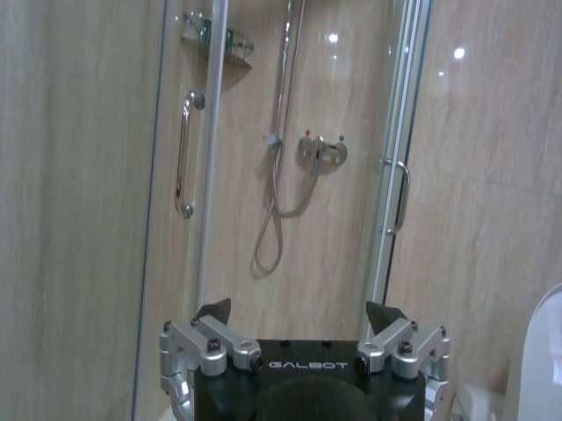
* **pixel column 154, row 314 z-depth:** 106.5 cm.
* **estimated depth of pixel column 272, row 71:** 117.1 cm.
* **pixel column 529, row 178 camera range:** 105.8 cm.
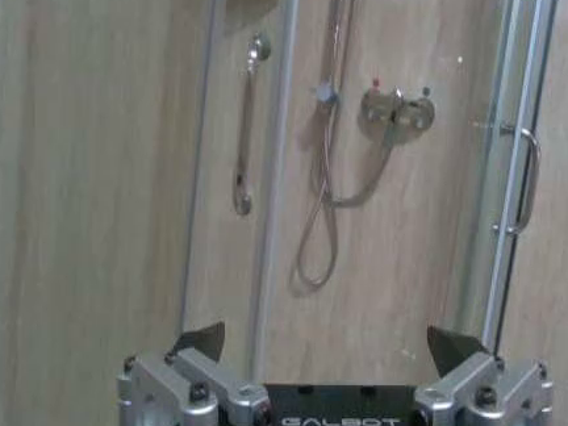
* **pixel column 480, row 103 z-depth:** 110.9 cm.
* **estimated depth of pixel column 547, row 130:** 106.2 cm.
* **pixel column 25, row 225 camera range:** 71.3 cm.
